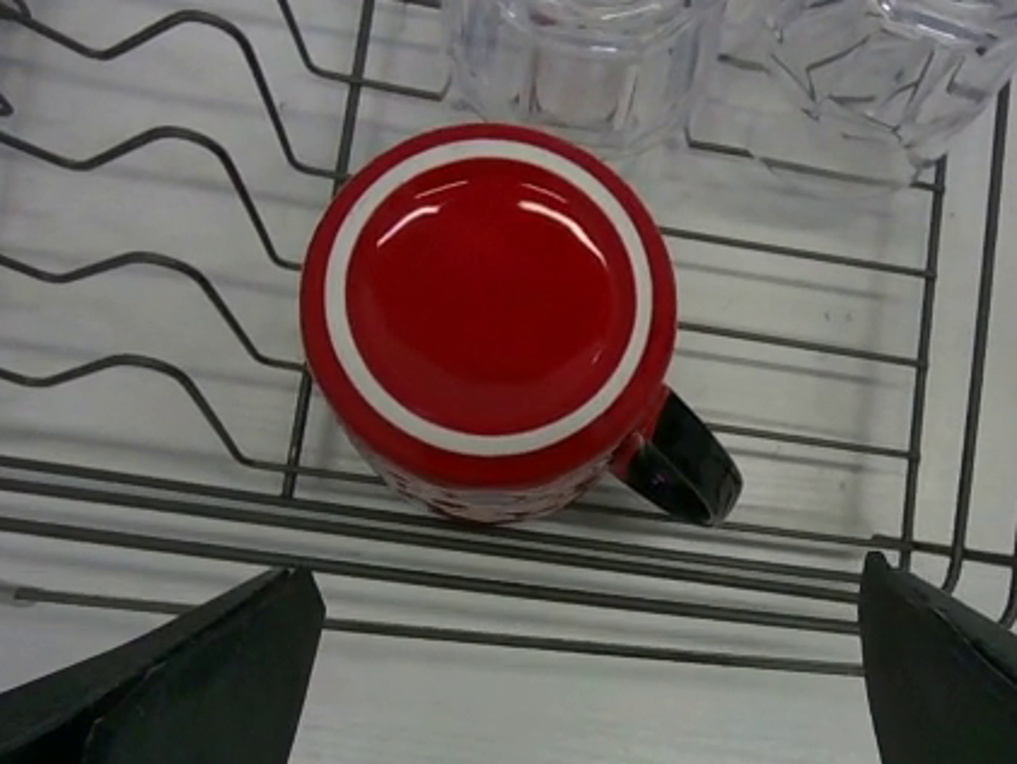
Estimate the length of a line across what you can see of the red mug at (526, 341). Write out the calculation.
True size ≈ 7.8 cm
Edge pixels: (328, 405), (676, 294)
Size in pixels = √((676 − 328)² + (405 − 294)²) = 365 px
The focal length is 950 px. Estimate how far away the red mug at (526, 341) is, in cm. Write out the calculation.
Depth = focal length × true size / size in pixels = 950 × 7.8 / 365 = 20.3 cm
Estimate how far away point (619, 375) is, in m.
0.201
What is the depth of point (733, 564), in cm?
31.3
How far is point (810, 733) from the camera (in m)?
0.312
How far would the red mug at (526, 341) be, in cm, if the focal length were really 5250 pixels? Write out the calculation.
Depth = focal length × true size / size in pixels = 5250 × 7.8 / 365 = 112.2 cm
